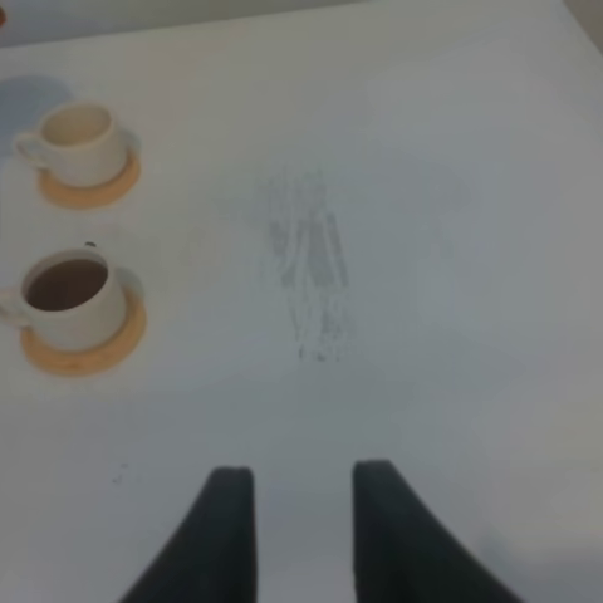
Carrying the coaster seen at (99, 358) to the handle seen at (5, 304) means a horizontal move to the left in the frame.
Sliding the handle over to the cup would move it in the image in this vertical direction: up.
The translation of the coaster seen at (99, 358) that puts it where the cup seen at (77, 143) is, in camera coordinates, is 4cm to the left, 14cm up and 10cm forward.
